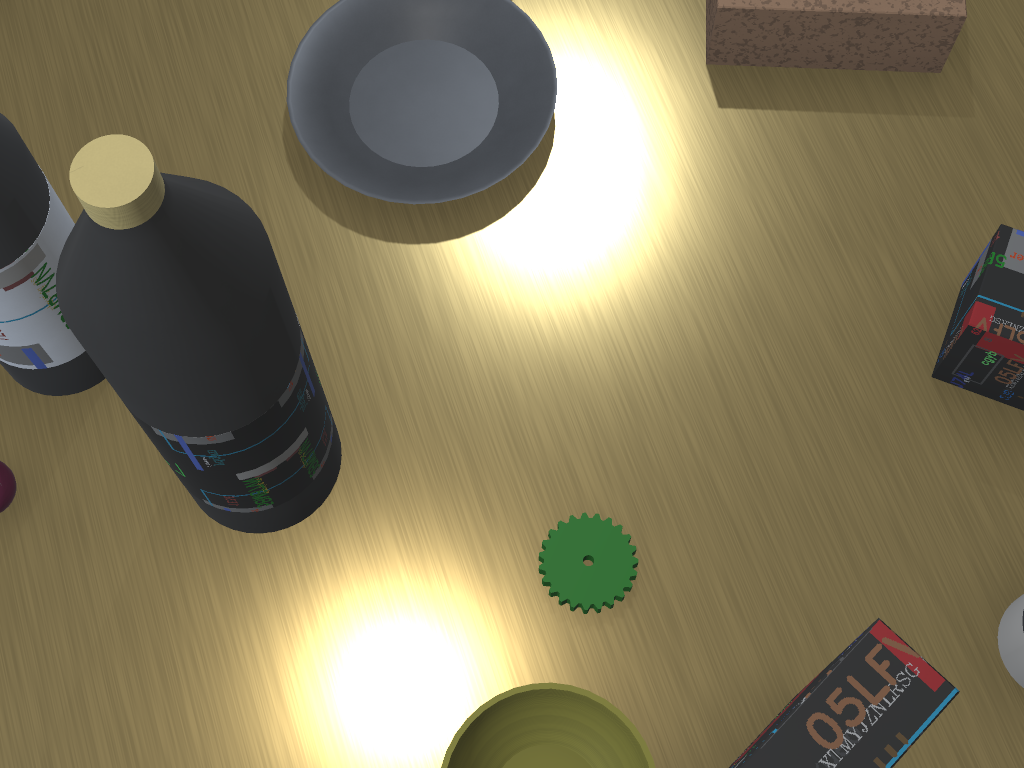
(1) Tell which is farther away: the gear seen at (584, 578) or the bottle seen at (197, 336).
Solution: The gear.
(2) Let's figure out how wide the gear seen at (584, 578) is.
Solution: 51 millimetres.
